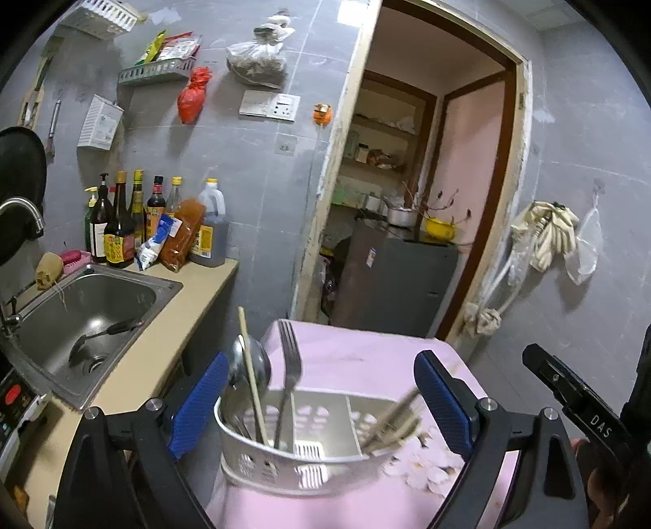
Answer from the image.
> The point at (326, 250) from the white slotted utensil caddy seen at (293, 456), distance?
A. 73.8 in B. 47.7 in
A.
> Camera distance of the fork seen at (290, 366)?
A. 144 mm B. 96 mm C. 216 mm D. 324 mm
C.
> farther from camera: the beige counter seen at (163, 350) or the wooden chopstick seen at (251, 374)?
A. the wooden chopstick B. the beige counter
B.
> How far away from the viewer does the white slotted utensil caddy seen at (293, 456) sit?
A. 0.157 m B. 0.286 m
A.
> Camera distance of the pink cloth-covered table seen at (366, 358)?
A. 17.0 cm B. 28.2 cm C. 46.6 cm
C.
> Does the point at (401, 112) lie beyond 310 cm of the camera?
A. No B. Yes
A.
